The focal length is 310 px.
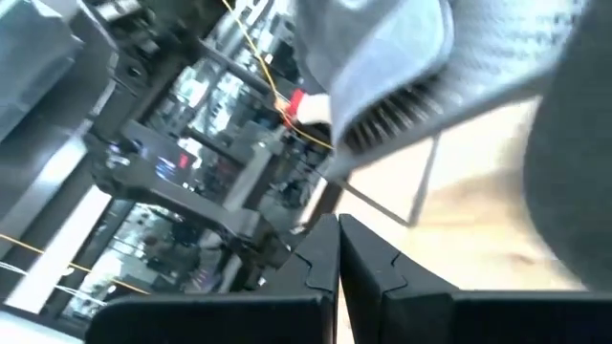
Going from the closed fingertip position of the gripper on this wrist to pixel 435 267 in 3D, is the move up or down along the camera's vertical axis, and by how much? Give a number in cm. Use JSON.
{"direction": "down", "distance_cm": 8.4}

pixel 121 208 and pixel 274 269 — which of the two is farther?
pixel 121 208

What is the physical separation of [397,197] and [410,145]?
0.811ft

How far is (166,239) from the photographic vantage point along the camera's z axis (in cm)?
340.2

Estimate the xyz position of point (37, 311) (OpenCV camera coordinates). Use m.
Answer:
(-2.558, 1.293, 2.856)

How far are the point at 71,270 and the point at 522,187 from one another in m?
3.837

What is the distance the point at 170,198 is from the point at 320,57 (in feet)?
1.275

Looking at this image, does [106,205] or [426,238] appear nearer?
[426,238]

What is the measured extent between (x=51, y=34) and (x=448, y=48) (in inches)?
135.58

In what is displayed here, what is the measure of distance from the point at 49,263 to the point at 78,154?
1070 millimetres

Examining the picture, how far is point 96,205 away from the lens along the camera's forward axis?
10.123ft

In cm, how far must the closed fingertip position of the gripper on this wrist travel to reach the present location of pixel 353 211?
48.9

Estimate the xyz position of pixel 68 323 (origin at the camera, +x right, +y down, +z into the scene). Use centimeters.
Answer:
(-237.8, 147.5, 298.4)

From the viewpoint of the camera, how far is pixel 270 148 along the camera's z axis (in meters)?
1.009

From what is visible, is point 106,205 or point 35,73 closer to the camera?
point 35,73

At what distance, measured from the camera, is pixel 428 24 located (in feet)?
0.735

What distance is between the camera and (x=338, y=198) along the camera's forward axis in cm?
68.6

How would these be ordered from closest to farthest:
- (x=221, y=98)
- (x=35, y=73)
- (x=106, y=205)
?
(x=35, y=73), (x=106, y=205), (x=221, y=98)

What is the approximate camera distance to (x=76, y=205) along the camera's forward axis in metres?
3.003

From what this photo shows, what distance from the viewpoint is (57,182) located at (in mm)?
2893

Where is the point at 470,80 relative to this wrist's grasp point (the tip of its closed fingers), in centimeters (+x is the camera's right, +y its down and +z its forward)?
(9.0, -7.6, 8.5)

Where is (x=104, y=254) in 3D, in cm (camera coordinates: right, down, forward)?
(-214.8, 85.3, 317.4)

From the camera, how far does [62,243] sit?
2964 mm

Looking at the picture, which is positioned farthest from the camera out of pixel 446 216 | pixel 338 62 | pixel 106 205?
pixel 106 205

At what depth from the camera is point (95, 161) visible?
50.7 cm

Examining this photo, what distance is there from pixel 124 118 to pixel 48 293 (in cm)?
351.5

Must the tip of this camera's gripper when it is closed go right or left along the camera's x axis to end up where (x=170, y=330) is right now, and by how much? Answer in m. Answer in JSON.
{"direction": "left", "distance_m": 0.027}
